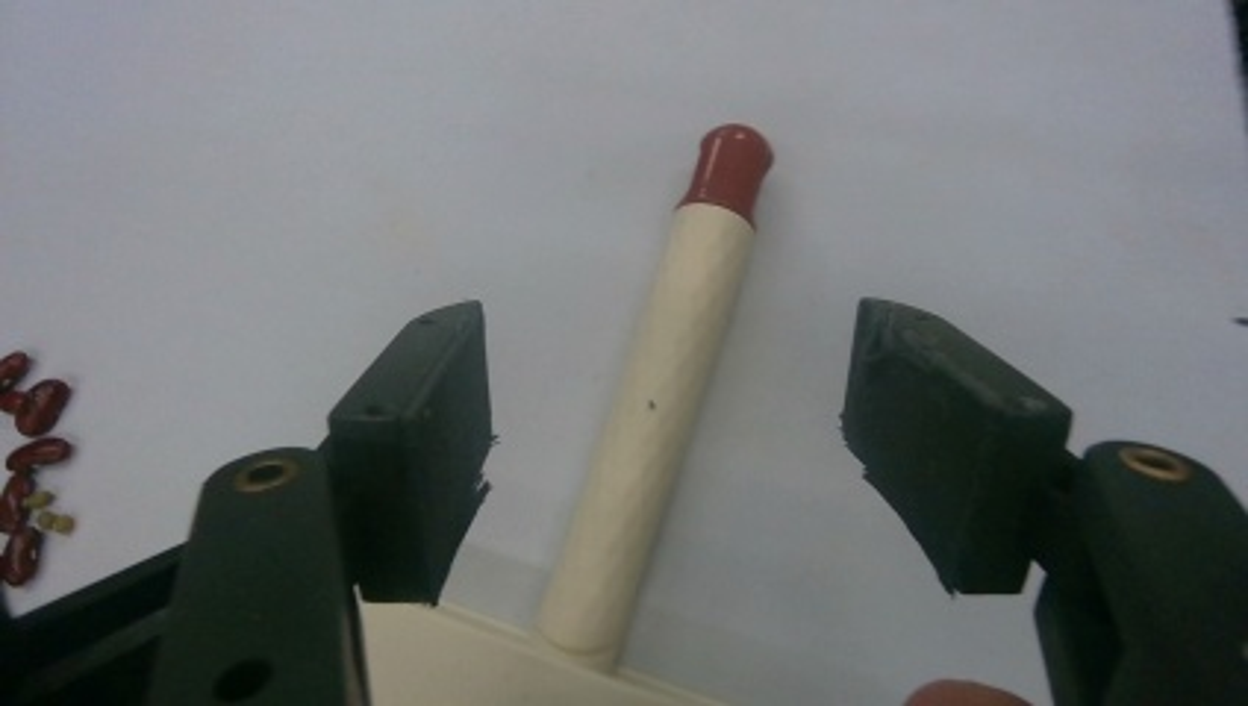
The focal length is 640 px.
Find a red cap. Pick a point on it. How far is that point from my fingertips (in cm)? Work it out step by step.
Where the fingertips would meet: at (673, 390), depth ≈ 11.2 cm
Red cap: at (725, 166), depth ≈ 18.7 cm
Forward = object depth - fingertip depth = 18.7 - 11.2 = 7.5 cm
Right of the fingertips ≈ 2.1 cm
Down from the fingertips ≈ -6.1 cm
Distance = √(forward² + right² + down²) = √(7.5² + 2.1² + (-6.1)²) = 9.9 cm
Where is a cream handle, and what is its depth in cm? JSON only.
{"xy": [663, 398], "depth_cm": 16.7}
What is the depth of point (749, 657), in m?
0.155
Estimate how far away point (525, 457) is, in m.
0.176
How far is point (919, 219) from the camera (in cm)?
19.6
